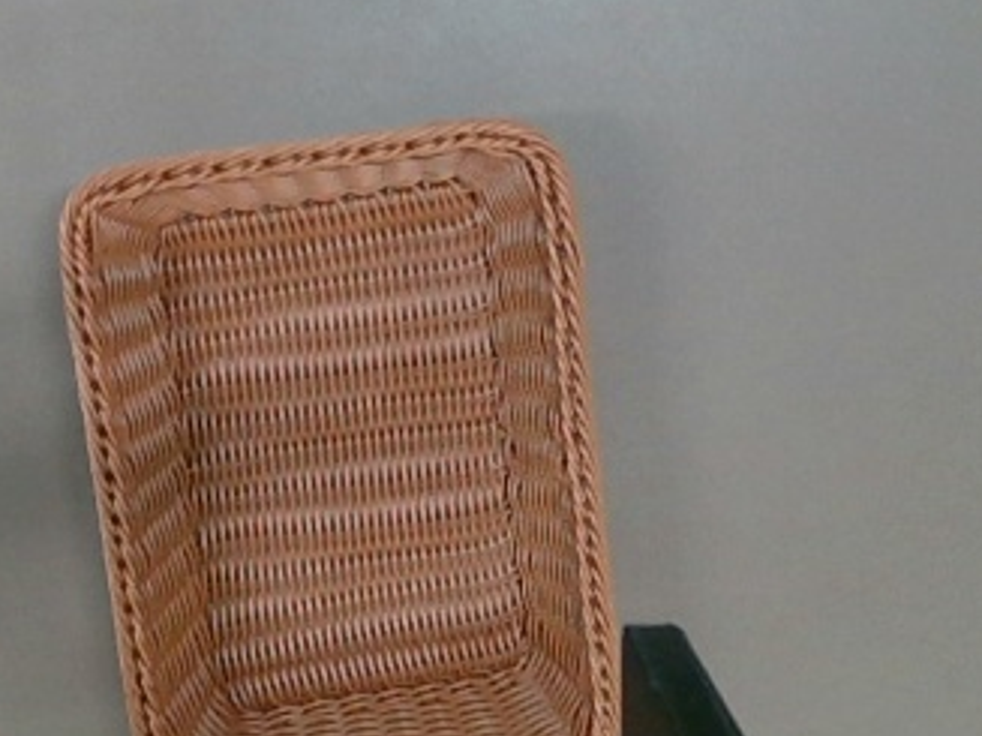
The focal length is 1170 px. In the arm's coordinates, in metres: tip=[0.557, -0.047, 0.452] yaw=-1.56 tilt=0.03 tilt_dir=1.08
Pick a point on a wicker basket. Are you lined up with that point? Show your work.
Wicker basket: pixel (328, 334)
Going straight down, the gripper lands at: (350, 255)
Error right in the image ≈ -0.011 m
Error up in the image ≈ -0.042 m
Image right, in the arm's axes = (cos(yaw), sin(yaw)) = (cos(-1.56), sin(-1.56)) = (0.011, -1.000)
Image up, in the arm's axes = (-sin(yaw), cos(yaw)) = (1.000, 0.011)
Move = error right × image right + error up × image up = -0.011 × (0.011, -1.000) + (-0.042) × (1.000, 0.011) = (-0.042, 0.011) m
Goal = tip + move = (0.557, -0.047) + (-0.042, 0.011) = (0.515, -0.036) m
Distance to move = √((-0.042)² + 0.011²) = 0.043 m
Lined up (within 0.02 m)? 0.043 ≥ 0.02, so no
